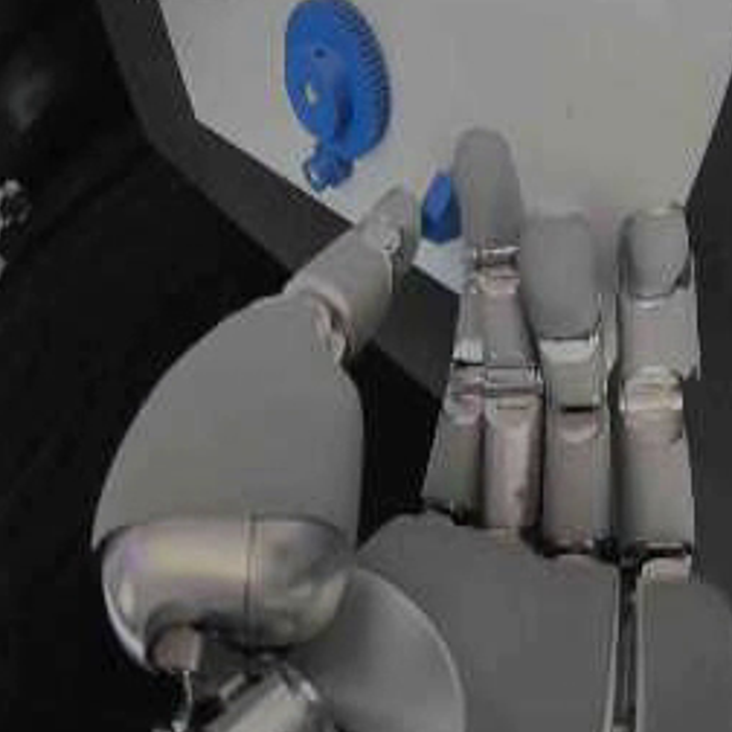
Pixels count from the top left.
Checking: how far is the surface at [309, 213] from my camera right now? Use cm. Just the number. 30.4
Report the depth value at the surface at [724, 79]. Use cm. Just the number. 6.5
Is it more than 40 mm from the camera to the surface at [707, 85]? yes
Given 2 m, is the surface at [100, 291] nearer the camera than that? yes
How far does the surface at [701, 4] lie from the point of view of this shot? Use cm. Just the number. 5.8
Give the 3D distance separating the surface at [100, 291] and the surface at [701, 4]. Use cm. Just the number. 113.0
